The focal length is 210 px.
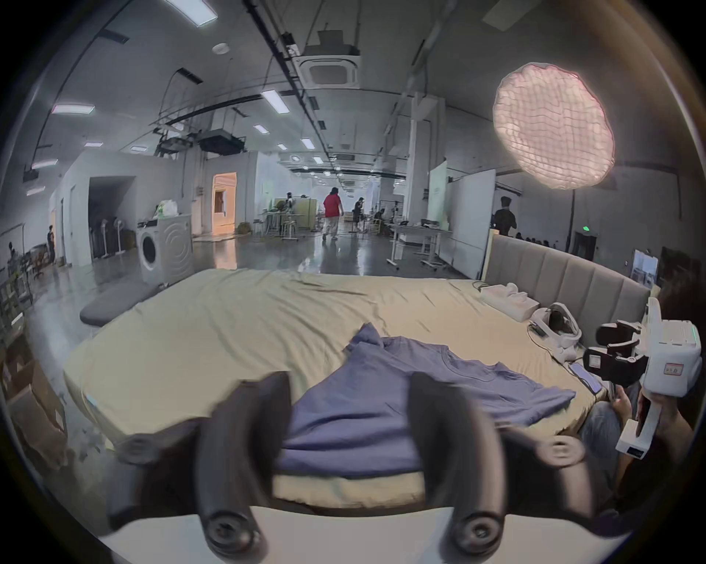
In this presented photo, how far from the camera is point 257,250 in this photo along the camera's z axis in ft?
14.143

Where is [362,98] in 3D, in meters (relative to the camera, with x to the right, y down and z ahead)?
(0.281, -5.839, 4.907)

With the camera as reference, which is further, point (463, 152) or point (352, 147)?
point (352, 147)

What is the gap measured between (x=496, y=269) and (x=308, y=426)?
1.398 meters

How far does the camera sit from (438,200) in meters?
3.998

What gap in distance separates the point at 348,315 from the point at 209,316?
52.4cm

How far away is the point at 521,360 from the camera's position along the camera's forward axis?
50.2 cm

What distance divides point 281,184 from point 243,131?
2.500 m

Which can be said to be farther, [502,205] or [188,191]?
[188,191]

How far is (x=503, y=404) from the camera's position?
0.342 meters

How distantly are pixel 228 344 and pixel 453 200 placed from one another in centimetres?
441.6

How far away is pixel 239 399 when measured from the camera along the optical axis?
0.200 feet

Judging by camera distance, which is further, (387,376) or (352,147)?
(352,147)

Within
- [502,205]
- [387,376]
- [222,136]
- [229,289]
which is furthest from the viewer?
[222,136]

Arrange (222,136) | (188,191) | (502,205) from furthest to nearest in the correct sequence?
(188,191) → (222,136) → (502,205)

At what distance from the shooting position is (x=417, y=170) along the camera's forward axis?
5.504 meters

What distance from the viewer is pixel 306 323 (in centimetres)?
67.9

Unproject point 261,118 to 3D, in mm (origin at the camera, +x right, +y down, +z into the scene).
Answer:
(-3080, -5496, 5111)

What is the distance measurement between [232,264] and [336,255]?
2019mm

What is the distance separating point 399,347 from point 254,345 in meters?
0.416

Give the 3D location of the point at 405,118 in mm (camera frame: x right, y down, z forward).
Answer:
(1758, -5532, 5470)

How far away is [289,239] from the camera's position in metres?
5.639

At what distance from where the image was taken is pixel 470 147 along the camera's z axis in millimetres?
5463
